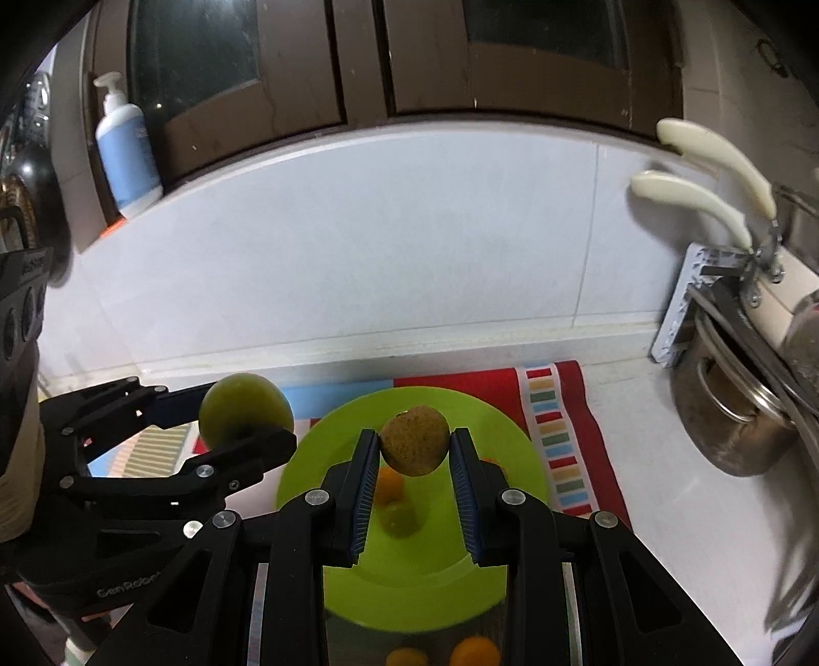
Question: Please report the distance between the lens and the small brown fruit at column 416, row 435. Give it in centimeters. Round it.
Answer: The camera is 11 centimeters from the small brown fruit at column 416, row 435.

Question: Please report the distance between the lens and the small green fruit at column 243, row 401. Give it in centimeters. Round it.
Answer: The camera is 13 centimeters from the small green fruit at column 243, row 401.

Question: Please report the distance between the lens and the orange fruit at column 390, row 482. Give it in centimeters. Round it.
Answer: The camera is 23 centimeters from the orange fruit at column 390, row 482.

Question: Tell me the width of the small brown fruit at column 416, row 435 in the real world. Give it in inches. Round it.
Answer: About 1 inch.

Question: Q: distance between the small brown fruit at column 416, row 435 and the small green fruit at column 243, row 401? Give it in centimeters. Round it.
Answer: Around 8 centimeters, point to point.

